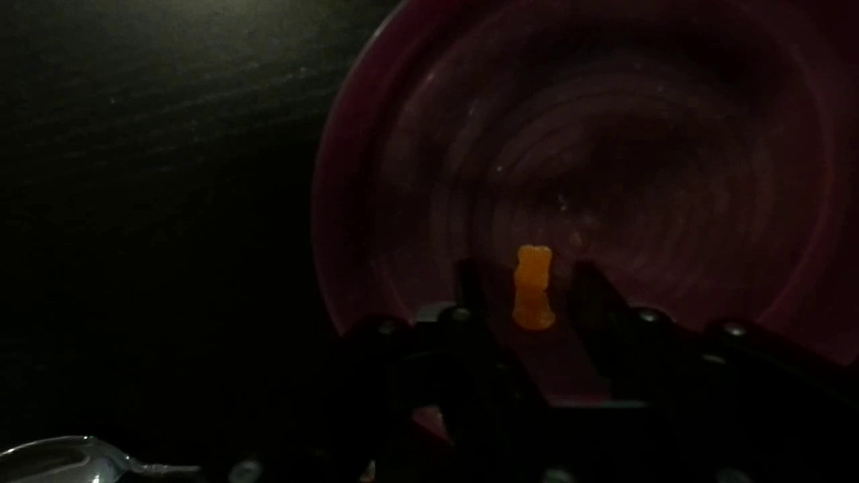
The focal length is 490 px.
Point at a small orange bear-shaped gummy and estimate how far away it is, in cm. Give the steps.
Position in the image: (534, 289)
Edges: (533, 245), (533, 331)
Apparent size = 331 - 245 = 86 px
Physical size ~ 3.0 cm
Distance = focal length * physical size / apparent size = 490 * 3.0 / 86 = 17.1 cm
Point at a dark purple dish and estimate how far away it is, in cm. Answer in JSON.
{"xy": [349, 167], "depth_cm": 15.1}
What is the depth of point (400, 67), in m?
0.145
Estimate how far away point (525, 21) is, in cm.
14.3
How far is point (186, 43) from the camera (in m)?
0.150
